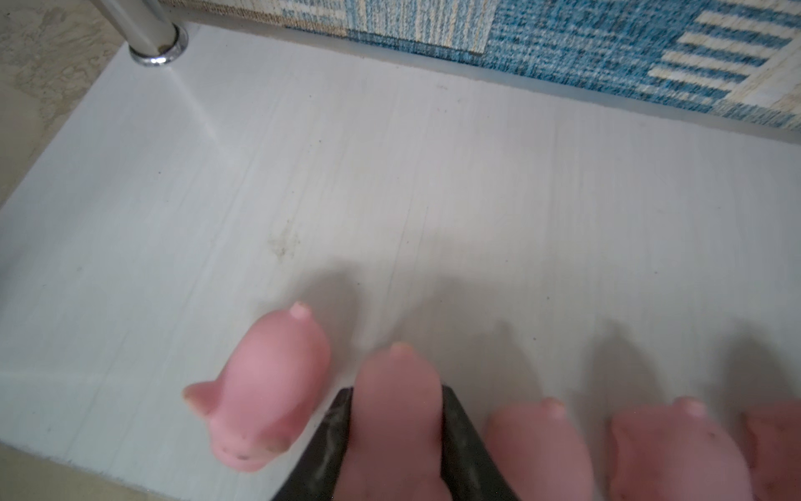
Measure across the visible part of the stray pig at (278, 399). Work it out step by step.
Actual size ≈ 3.2 cm
Opposite edges: (233, 351), (304, 427)
Size in pixels = √((304 − 233)² + (427 − 351)²) = 104 px
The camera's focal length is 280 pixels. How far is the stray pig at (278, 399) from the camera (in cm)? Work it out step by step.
Distance = focal length × actual size ÷ size in pixels = 280 × 3.2 ÷ 104 = 8.6 cm
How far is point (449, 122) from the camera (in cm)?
14.4
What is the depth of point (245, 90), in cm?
14.9
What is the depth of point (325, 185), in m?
0.132
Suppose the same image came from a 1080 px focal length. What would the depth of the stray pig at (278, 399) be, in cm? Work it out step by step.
Distance = focal length × actual size ÷ size in pixels = 1080 × 3.2 ÷ 104 = 33.2 cm
